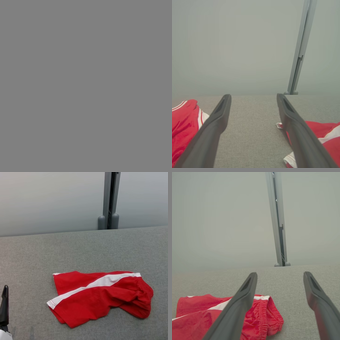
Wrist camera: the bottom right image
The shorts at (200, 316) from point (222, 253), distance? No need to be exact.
Around 618 mm
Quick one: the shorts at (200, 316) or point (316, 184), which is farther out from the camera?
Point (316, 184)
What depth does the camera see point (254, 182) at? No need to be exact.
Around 646 mm
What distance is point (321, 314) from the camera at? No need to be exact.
Around 59 mm
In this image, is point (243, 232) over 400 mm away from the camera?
Yes
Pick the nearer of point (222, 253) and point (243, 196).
Point (243, 196)
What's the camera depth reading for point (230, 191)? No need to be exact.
Around 692 mm
